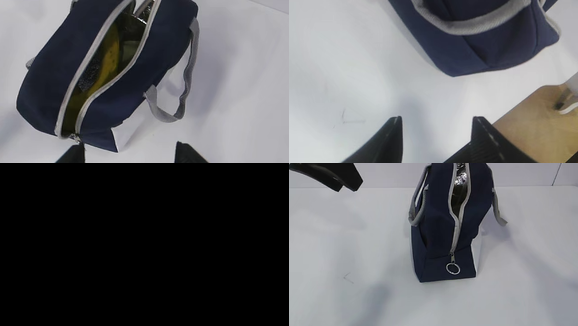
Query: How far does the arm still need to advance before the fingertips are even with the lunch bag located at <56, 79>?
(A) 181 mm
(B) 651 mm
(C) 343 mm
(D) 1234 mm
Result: A
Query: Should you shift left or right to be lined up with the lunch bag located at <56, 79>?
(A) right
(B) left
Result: B
